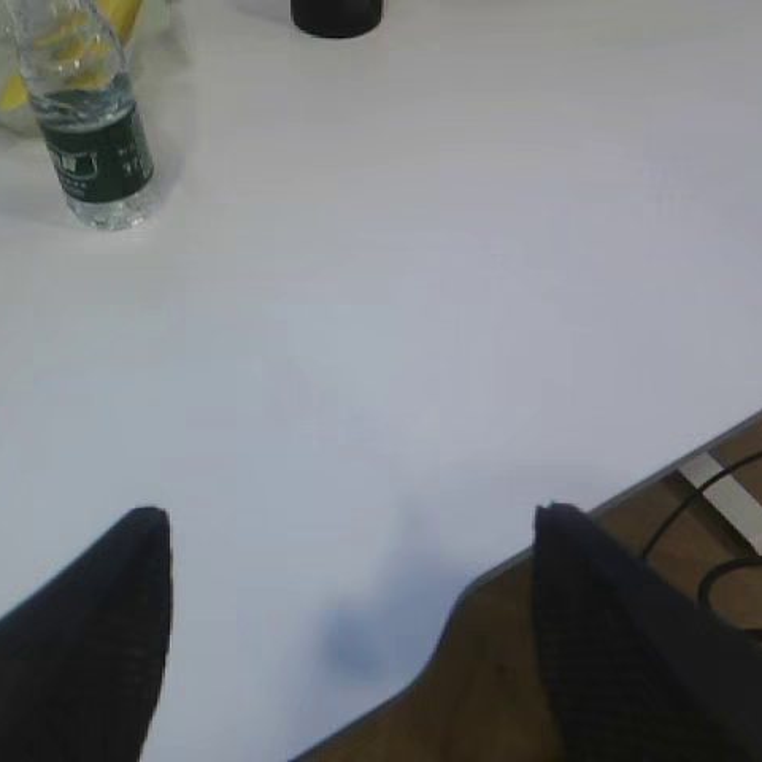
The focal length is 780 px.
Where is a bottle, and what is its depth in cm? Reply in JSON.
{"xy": [72, 56], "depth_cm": 42.5}
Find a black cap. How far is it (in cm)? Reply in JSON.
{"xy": [335, 24], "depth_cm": 65.8}
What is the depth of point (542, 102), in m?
0.606
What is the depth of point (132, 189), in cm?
49.8
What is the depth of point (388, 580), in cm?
37.2
